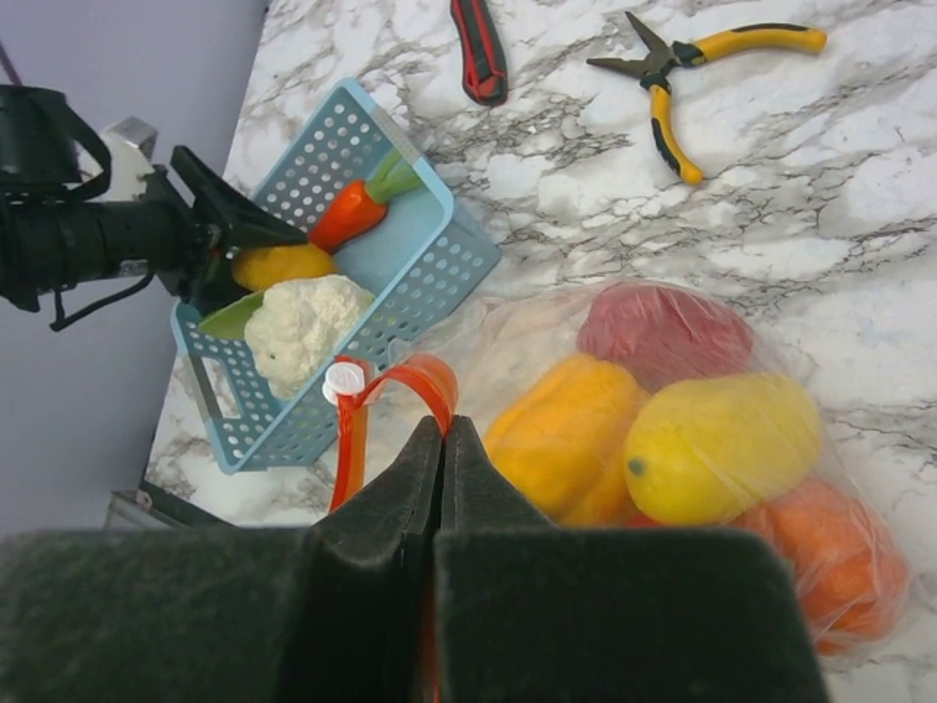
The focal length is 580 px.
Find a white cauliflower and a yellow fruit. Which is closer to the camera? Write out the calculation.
White cauliflower: pixel (308, 315), depth ≈ 46.4 cm
Yellow fruit: pixel (718, 447), depth ≈ 22.3 cm
Compare the depths: 22.3 < 46.4
Answer: yellow fruit
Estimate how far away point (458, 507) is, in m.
0.09
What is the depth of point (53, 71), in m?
0.63
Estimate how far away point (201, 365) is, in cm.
54.2
